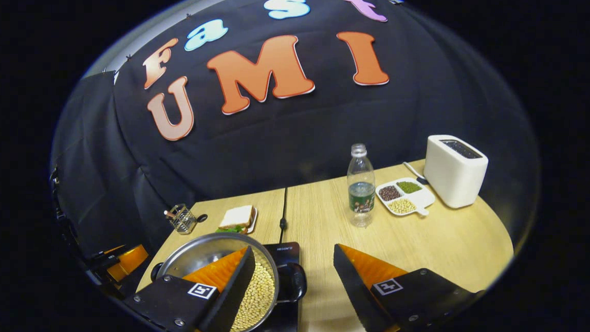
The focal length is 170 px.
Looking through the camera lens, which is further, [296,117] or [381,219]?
[296,117]

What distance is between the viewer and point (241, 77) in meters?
0.494

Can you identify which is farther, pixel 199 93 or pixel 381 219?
pixel 199 93

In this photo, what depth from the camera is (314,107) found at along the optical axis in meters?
0.555

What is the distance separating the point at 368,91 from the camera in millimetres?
517

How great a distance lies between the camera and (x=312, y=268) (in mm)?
273

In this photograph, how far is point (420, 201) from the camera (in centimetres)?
33.3

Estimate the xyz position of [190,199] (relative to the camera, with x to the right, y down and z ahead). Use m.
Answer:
(-0.578, 0.201, 0.758)

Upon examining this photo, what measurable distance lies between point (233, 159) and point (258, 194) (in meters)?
0.192

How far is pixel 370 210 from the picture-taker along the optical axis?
32.7 cm

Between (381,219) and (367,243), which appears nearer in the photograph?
(367,243)

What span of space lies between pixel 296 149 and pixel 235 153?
247 mm

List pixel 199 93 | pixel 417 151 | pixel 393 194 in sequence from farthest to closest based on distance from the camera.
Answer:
pixel 417 151 > pixel 199 93 > pixel 393 194

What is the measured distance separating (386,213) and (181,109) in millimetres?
844

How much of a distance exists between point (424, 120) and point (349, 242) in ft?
2.188

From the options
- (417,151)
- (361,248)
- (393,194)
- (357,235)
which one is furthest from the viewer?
(417,151)

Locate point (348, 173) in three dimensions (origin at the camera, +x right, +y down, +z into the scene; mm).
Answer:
(109, 17, 321)

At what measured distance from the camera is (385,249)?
26.6 cm

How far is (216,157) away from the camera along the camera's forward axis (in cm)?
63.5

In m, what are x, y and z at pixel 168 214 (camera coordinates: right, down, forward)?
(-0.413, 0.171, 0.395)

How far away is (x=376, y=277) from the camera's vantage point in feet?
0.233

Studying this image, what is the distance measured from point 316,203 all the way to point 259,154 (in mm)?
311

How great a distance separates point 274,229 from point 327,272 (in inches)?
7.90
